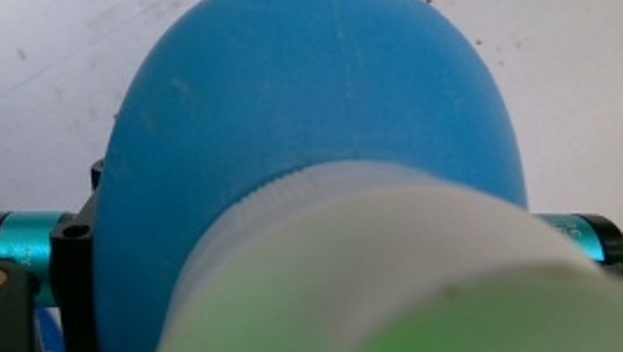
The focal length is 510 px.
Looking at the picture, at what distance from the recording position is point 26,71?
0.237 metres

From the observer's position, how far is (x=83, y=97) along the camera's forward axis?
24.5cm

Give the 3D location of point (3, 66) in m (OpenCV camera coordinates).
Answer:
(-0.153, -0.055, 0.234)

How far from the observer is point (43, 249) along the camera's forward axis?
0.320 ft

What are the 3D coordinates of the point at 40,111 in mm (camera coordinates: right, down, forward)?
(-137, -33, 241)

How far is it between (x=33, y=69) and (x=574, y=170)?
0.298 metres

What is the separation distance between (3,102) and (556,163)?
299 mm

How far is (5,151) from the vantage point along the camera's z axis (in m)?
0.240

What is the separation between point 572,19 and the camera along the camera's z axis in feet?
0.964

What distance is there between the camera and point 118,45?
245mm

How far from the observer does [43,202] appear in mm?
248

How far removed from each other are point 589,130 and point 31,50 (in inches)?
11.89

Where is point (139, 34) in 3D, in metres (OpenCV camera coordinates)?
(-0.087, -0.071, 0.246)

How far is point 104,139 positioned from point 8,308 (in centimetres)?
18.8

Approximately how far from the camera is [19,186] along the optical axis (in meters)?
0.244

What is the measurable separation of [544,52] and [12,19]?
0.911ft

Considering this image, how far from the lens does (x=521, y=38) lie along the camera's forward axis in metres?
0.289

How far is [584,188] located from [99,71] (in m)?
0.275
